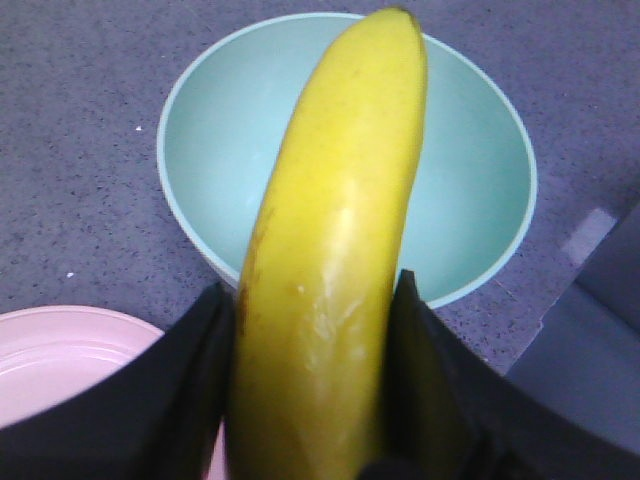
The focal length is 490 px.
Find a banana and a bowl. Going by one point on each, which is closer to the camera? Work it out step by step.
Banana: pixel (303, 419), depth ≈ 10.0 cm
Bowl: pixel (230, 105), depth ≈ 30.7 cm
Depths: 10.0 < 30.7
Closer to the camera: banana
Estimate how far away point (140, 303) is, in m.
0.298
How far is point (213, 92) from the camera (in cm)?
29.0
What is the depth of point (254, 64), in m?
0.304
